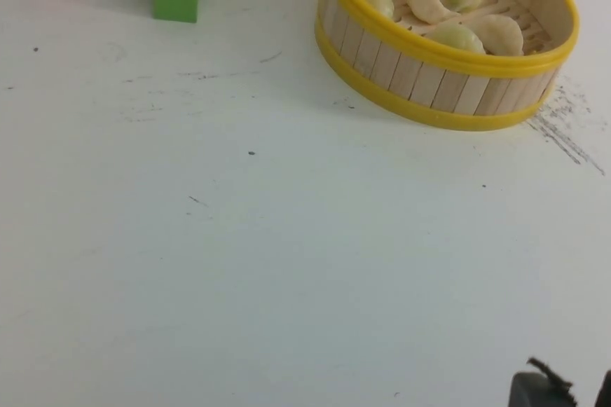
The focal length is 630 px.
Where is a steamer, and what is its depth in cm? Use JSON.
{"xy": [438, 76], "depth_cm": 48.8}
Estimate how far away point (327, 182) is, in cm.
44.9
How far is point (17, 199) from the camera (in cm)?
38.1
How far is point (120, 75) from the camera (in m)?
0.474
